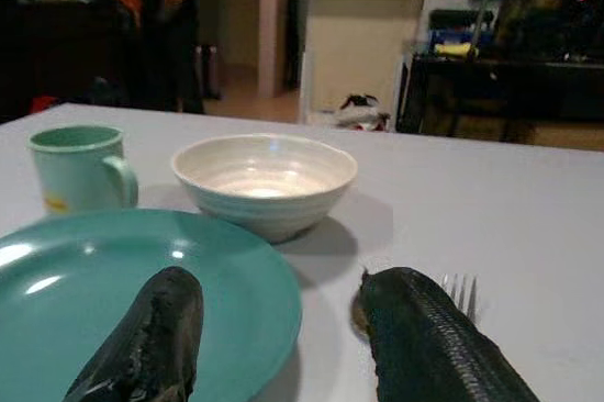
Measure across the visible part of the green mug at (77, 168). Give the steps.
Real size ≈ 7.1 cm
Edge pixels: (38, 172), (127, 163)
Size in pixels = √((127 − 38)² + (172 − 163)²) = 89 px
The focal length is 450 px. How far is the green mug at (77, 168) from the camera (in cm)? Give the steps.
Depth = focal length × real size / size in pixels = 450 × 7.1 / 89 = 35.9 cm
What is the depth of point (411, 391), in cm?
7.3
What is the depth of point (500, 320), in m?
0.286
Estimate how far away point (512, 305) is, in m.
0.298
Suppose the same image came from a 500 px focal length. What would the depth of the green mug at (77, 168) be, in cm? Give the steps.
Depth = focal length × real size / size in pixels = 500 × 7.1 / 89 = 39.9 cm
